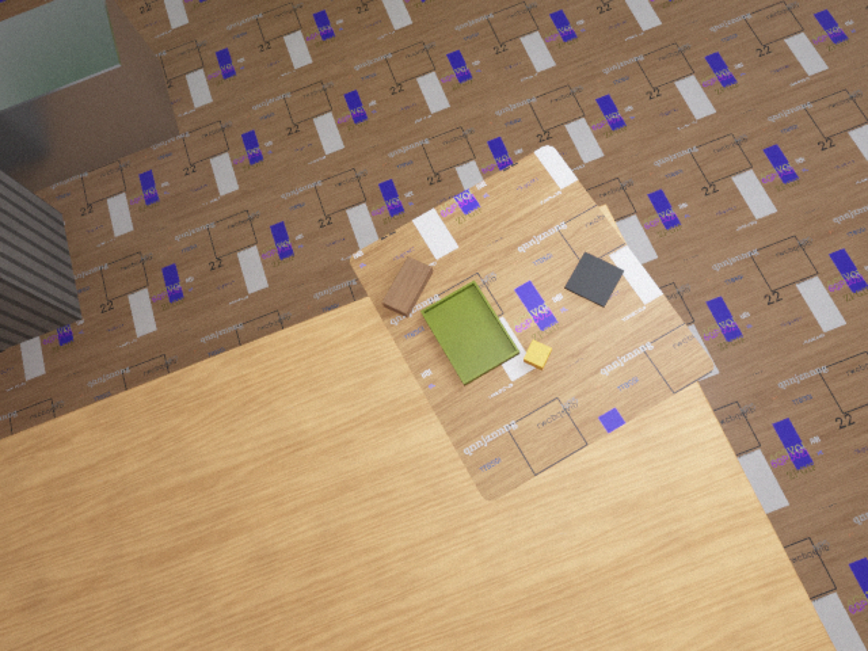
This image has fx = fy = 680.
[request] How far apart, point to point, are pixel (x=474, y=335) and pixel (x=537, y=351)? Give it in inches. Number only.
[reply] 3.9
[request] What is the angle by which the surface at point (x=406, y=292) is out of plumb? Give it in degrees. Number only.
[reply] 89
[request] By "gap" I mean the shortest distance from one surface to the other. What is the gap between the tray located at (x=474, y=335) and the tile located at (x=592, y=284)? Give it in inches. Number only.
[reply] 4.3
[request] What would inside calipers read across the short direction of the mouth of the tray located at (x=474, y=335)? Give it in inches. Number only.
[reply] 3.4
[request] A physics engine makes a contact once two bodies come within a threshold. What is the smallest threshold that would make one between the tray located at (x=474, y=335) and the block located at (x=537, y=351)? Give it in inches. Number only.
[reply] 0.4
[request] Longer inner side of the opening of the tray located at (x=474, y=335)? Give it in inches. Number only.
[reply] 4.8
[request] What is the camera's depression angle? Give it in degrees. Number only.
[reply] 71
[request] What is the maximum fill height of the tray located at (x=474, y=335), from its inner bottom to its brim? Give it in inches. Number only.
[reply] 0.4
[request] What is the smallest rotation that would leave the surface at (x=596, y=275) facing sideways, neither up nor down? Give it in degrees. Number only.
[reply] 90
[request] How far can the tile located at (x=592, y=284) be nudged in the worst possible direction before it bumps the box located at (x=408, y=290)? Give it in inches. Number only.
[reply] 7.8
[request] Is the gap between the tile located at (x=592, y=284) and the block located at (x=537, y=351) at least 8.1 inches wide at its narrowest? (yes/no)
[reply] no
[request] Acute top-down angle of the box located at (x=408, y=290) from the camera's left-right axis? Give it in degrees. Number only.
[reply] 62
